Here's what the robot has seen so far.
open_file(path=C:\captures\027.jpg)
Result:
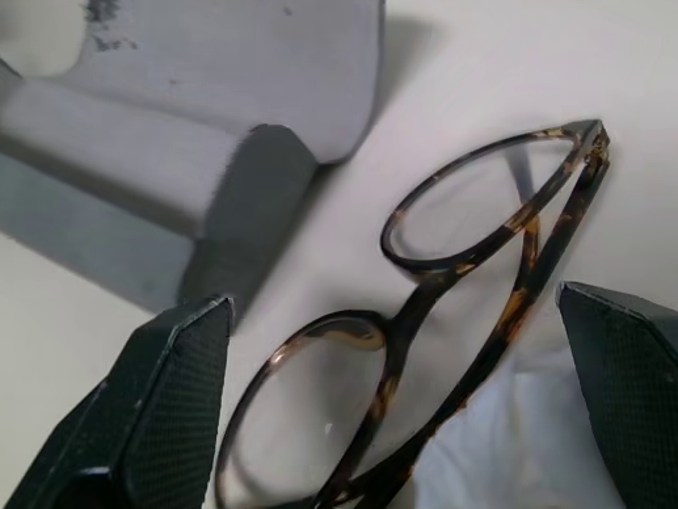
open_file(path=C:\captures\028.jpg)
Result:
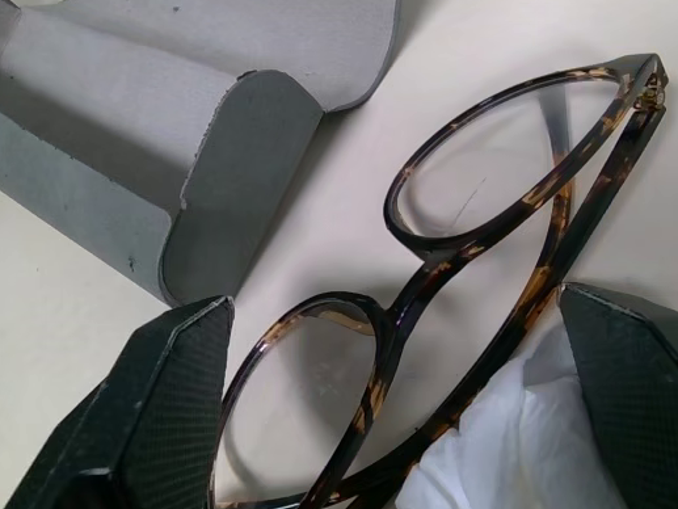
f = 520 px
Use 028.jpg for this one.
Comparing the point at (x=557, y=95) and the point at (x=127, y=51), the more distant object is the point at (x=127, y=51).
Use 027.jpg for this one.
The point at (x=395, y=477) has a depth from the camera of 10.9 cm.
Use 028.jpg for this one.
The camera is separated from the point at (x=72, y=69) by 17.8 cm.
